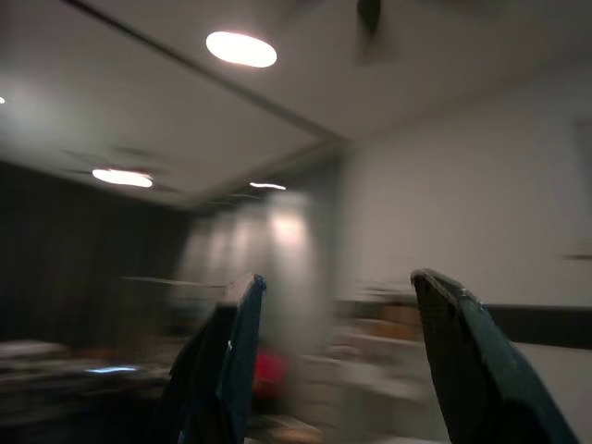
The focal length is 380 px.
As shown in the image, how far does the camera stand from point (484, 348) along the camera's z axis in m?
0.07

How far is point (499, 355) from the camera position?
0.07 metres

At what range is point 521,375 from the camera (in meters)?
0.07

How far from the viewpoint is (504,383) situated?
2.51 inches

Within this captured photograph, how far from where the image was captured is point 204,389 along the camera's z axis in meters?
0.07

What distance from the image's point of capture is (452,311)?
80mm

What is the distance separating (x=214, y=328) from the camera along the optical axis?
0.08m

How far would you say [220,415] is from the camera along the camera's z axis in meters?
0.07

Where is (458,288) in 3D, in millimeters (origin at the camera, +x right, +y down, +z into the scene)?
(36, 15, 85)

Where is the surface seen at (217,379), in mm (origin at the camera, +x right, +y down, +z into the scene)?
(-14, 28, 66)

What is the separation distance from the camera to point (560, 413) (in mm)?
61

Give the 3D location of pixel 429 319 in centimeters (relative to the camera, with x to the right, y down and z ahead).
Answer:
(3.1, 2.4, 9.0)
